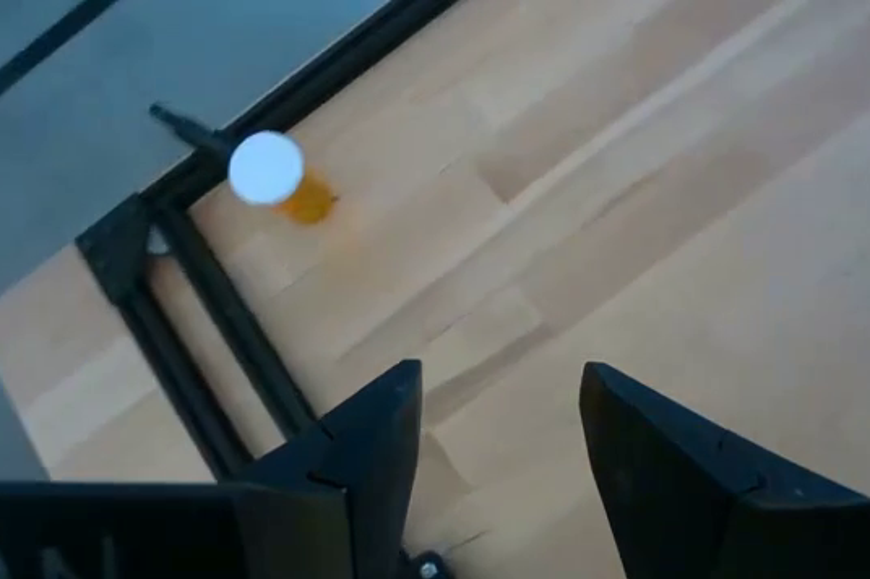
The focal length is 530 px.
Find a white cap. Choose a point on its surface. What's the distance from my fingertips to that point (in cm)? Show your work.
Where the fingertips would meet: pixel (504, 391), depth: about 11.0 cm
White cap: pixel (265, 164), depth: about 32.3 cm
Ahead = object depth - fingertip depth = 32.3 - 11.0 = 21.3 cm
Right of the fingertips: about -12.8 cm
Down from the fingertips: about -10.2 cm
Total distance = sqrt(ahead^2 + right^2 + down^2) = sqrt(21.3^2 + (-12.8)^2 + (-10.2)^2) = 26.9 cm
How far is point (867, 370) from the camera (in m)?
0.324
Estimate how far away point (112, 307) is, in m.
0.377
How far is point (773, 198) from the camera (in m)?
0.347
